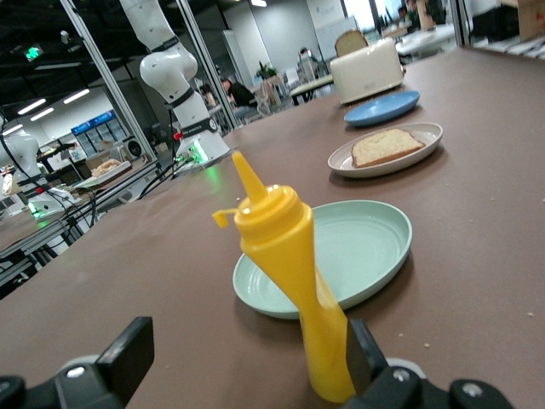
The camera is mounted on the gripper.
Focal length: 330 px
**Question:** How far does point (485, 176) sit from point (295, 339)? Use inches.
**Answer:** approx 12.3 in

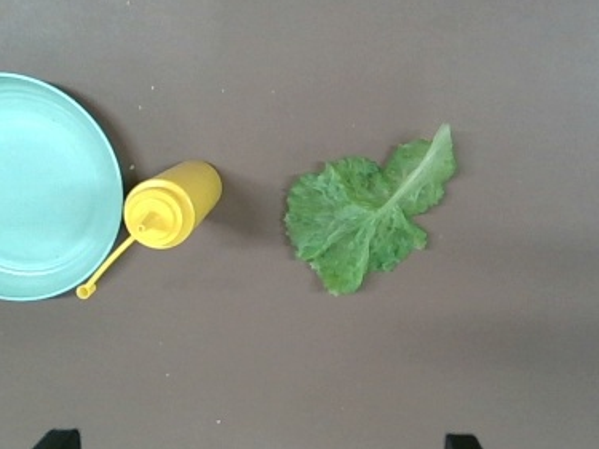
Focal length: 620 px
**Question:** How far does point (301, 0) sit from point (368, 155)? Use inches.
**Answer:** approx 5.6 in

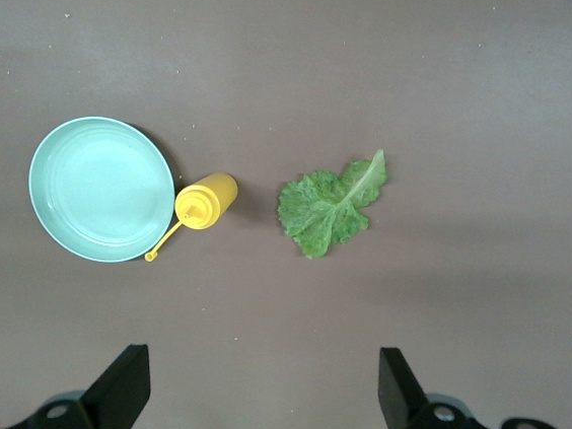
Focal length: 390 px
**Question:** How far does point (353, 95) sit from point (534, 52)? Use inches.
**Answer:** approx 9.4 in

